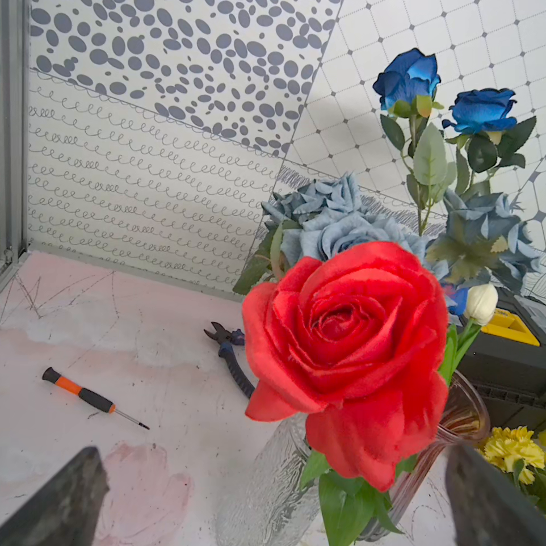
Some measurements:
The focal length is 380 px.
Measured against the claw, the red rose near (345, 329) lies right.
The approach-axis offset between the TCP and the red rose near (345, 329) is 5.1 centimeters.
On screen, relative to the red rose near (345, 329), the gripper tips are lower.
